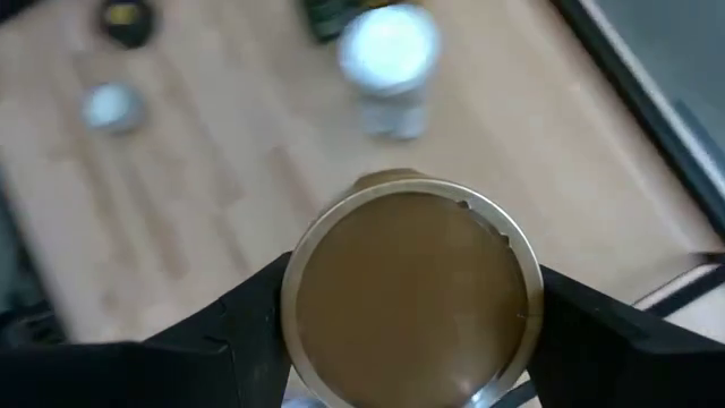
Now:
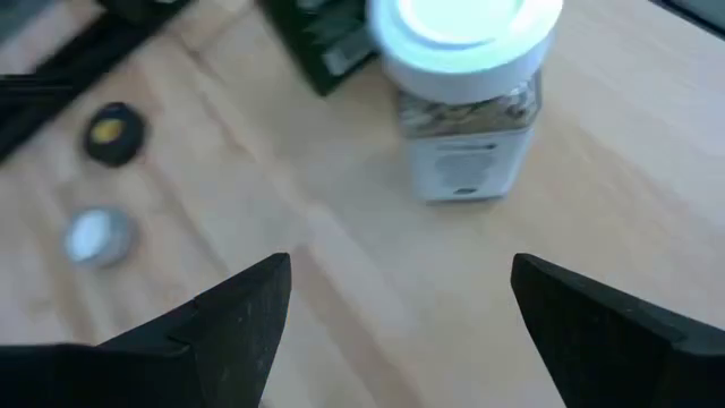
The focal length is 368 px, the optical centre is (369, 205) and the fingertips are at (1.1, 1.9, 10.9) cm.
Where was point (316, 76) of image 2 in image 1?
[314, 31]
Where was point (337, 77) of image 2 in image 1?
[328, 35]
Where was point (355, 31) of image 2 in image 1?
[346, 10]
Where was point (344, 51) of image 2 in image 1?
[338, 22]
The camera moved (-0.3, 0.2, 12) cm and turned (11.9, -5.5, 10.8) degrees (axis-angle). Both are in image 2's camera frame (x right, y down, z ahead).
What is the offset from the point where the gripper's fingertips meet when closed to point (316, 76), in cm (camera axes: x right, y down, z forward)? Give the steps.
In image 1: (314, 31)
Lens distortion: small
Without the rotation = (314, 31) rotated by (-11.9, 5.5, -10.8) degrees = (330, 127)
Shift in y = 127 - 76 = 51 px
Pixels from centre = 127 - 205 = -78 px
Depth = (focal length * move down - pixels from centre * move ahead) / shift = (368 * 0.2 - (-78) * 12) / 51 = (73.6 - (-936)) / 51 = 1009.6 / 51 = 19.8 cm
Right of the camera = (x - centre x) * depth / focal length = (316 - 369) * 19.8 / 368 = -2.9 cm
Down from the camera = (y - centre y) * depth / focal length = (76 - 205) * 19.8 / 368 = -6.9 cm
From the fingertips = (right, down, depth) - fingertips = (-2.9, -6.9, 19.8) - (1.1, 1.9, 10.9) = (-4.0, -8.8, 8.9) cm
Between the fingers? no
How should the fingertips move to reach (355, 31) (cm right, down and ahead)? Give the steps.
In image 1: (346, 10)
Lens distortion: small
Without the rotation = (346, 10) rotated by (-11.9, 5.5, -10.8) degrees = (355, 103)
Shift in y = 103 - 31 = 72 px
Pixels from centre = 103 - 205 = -102 px
Depth = (focal length * move down - pixels from centre * move ahead) / shift = (368 * 0.2 - (-102) * 12) / 72 = (73.6 - (-1224)) / 72 = 1297.6 / 72 = 18.0 cm
Right of the camera = (x - centre x) * depth / focal length = (355 - 369) * 18.0 / 368 = -0.7 cm
Down from the camera = (y - centre y) * depth / focal length = (31 - 205) * 18.0 / 368 = -8.5 cm
From the fingertips = (right, down, depth) - fingertips = (-0.7, -8.5, 18.0) - (1.1, 1.9, 10.9) = (-1.8, -10.4, 7.1) cm
Between the fingers? no
